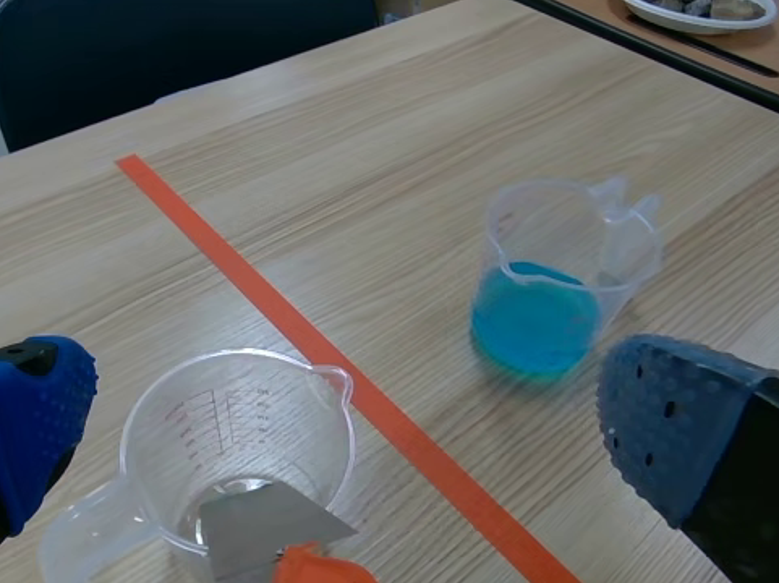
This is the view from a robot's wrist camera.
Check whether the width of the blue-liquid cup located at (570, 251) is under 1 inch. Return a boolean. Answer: False
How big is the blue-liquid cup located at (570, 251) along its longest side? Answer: Roughly 4.5 inches
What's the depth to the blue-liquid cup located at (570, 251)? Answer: Roughly 16.0 inches
